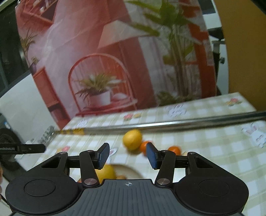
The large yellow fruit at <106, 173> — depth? Close to 0.247 m.
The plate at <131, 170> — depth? Close to 0.267 m.
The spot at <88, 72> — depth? Close to 0.683 m.
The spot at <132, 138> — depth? Close to 0.332 m.
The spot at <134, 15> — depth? Close to 0.471 m.
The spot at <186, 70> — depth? Close to 0.578 m.
